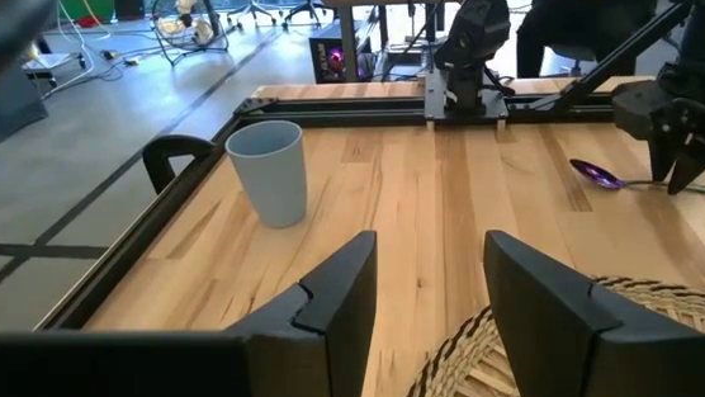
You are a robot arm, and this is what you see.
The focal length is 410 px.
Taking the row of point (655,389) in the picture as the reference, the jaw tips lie above it.
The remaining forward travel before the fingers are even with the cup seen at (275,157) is 12 in.
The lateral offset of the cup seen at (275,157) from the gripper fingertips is 5 in to the left.
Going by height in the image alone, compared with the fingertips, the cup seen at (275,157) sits higher.
